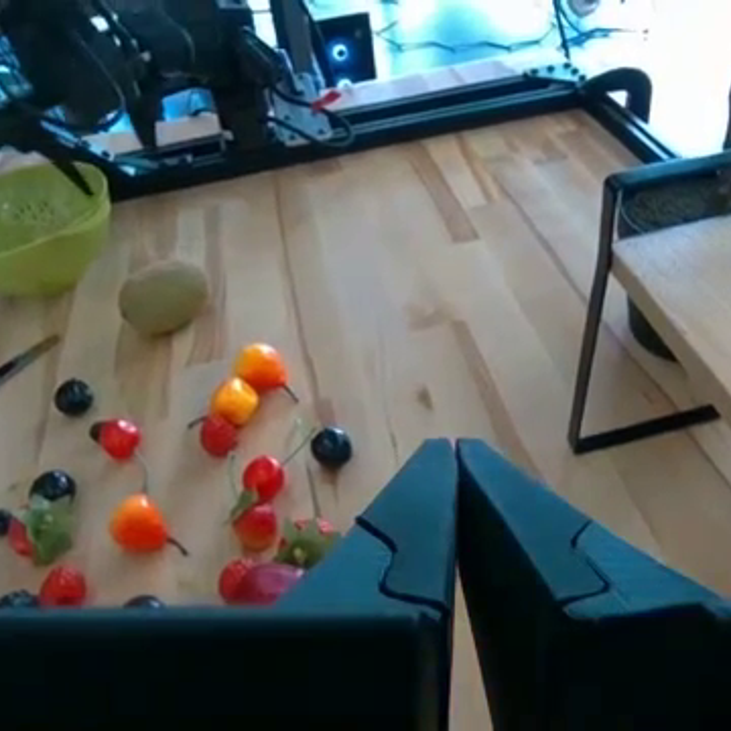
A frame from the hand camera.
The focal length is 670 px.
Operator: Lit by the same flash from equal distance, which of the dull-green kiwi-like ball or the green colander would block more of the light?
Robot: the green colander
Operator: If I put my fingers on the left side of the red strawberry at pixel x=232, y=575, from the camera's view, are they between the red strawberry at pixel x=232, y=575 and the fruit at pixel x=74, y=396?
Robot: yes
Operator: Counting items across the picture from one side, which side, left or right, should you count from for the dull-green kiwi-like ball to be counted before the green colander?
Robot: right
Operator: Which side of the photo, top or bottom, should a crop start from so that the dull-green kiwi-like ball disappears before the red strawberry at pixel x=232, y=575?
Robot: top
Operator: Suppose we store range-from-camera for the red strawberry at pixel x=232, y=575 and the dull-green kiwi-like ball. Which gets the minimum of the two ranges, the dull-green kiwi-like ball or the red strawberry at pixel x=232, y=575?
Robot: the red strawberry
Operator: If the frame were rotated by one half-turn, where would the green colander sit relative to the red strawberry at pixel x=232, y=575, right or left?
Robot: right
